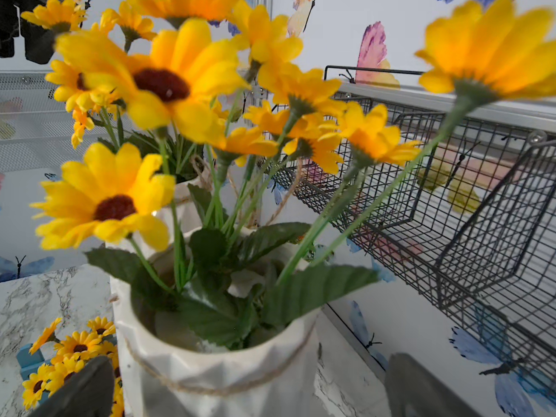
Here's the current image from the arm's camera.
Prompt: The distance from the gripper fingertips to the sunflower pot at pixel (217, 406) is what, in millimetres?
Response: The gap is 14 mm.

